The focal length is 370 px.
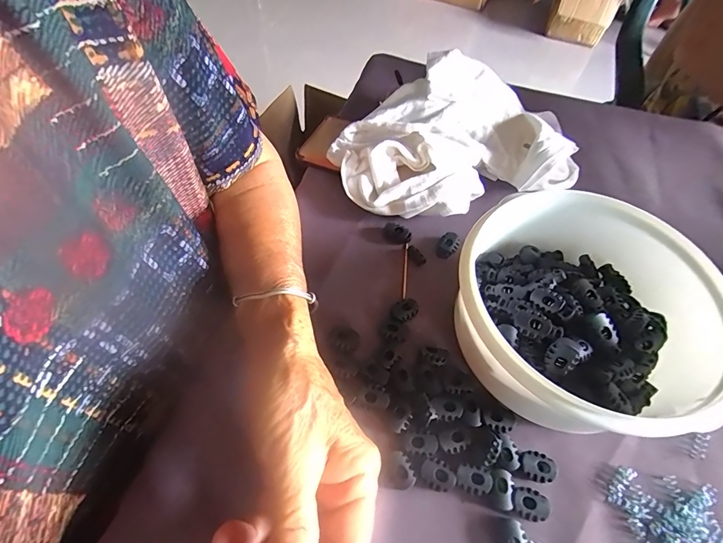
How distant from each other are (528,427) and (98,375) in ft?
0.89

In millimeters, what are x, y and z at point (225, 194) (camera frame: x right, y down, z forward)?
(-109, -62, 299)

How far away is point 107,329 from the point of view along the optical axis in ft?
0.70

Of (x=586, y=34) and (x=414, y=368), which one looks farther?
(x=586, y=34)

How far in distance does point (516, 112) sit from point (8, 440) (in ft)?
1.48

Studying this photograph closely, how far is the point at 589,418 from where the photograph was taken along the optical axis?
19.0 cm

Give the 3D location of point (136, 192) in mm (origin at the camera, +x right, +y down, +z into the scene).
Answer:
(-132, -46, 220)

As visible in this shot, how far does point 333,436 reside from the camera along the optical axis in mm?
193

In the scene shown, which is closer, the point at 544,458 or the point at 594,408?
the point at 594,408

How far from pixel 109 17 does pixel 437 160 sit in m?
0.24

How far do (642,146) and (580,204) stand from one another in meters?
0.22

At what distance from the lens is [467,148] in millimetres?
344

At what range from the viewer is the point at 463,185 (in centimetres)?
33.8

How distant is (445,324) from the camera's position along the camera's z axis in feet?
0.96

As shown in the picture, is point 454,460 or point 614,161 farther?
point 614,161

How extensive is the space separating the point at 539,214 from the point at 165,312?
0.28 metres

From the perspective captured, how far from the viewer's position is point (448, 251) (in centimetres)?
32.3

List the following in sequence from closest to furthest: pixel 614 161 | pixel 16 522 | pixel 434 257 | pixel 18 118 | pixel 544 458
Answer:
pixel 18 118 → pixel 16 522 → pixel 544 458 → pixel 434 257 → pixel 614 161

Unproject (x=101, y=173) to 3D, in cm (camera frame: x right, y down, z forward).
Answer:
(-14.1, -5.3, 20.3)

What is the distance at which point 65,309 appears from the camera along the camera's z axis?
7.50 inches

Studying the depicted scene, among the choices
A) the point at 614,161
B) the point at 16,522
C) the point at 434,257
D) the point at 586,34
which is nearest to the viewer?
the point at 16,522

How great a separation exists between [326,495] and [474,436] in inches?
4.18

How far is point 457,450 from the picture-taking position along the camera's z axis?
0.24m
